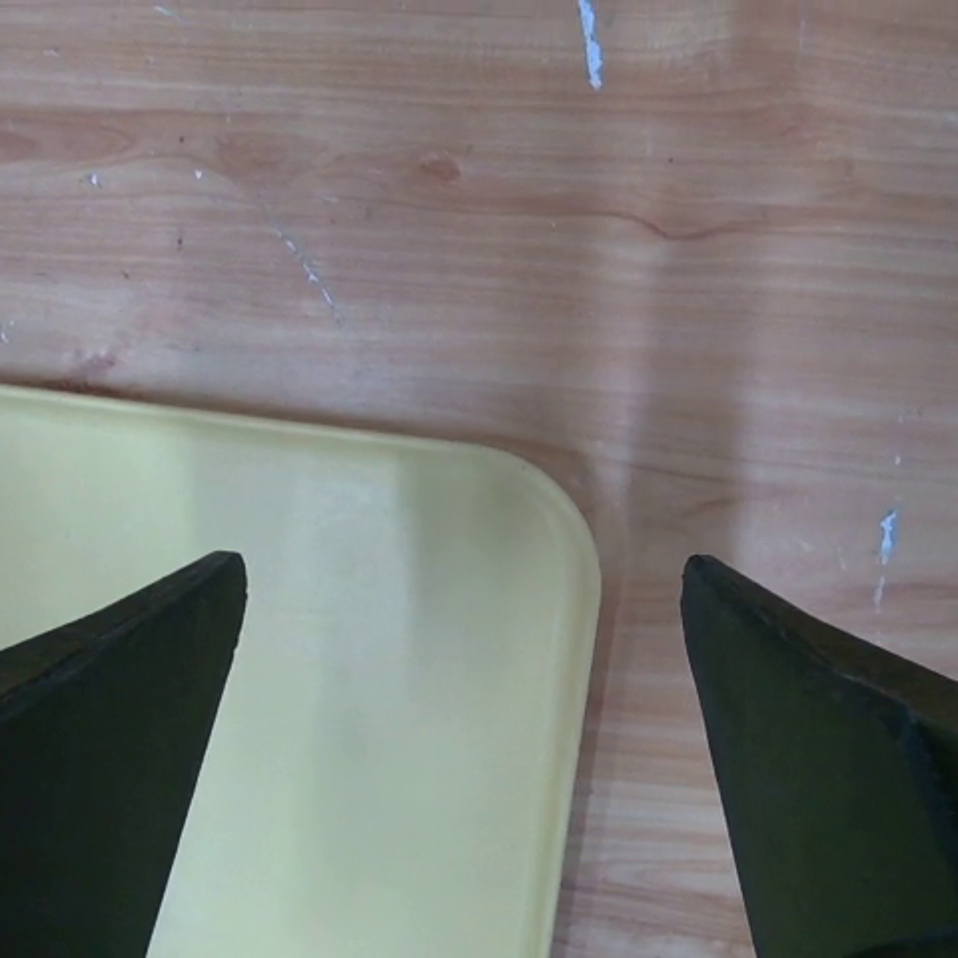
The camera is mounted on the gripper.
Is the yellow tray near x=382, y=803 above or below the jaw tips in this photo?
Below.
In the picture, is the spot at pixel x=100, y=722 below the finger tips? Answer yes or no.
Yes.
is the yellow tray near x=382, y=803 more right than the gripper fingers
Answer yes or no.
No.
